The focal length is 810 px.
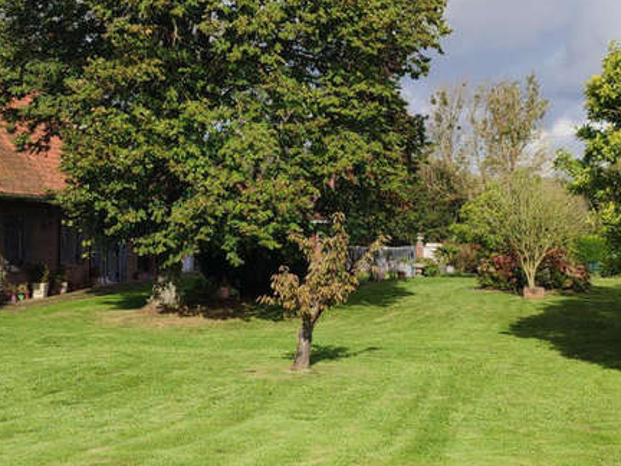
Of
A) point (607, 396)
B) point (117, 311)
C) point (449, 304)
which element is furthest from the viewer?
point (449, 304)

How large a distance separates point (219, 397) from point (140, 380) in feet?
7.19

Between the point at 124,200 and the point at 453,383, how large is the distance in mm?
11489

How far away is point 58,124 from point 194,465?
17.6m

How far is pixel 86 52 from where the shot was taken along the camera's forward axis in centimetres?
2460

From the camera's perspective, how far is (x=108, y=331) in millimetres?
21640

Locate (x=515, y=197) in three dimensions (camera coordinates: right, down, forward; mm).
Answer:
(8391, -1467, 33366)

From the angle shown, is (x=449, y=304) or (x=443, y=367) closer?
(x=443, y=367)

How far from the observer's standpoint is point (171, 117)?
73.8 ft

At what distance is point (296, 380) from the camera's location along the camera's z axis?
1496 cm

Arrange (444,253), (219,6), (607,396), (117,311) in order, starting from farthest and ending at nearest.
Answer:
(444,253) > (117,311) > (219,6) > (607,396)

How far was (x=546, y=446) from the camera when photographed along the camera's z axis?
10.5 meters

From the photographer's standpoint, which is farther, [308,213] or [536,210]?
[536,210]

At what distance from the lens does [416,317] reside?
26.4 m

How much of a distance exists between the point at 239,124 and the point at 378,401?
1051 cm

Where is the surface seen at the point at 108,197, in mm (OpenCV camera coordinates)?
(-5638, -997, 22658)

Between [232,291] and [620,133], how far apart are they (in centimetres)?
1551

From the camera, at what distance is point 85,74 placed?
22818mm

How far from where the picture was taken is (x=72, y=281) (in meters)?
31.4

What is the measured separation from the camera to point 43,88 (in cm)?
2418

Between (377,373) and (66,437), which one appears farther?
(377,373)

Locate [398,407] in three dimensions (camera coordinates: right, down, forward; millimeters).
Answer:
(1394, 2752, 12944)

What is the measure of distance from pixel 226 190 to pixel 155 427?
10.8m
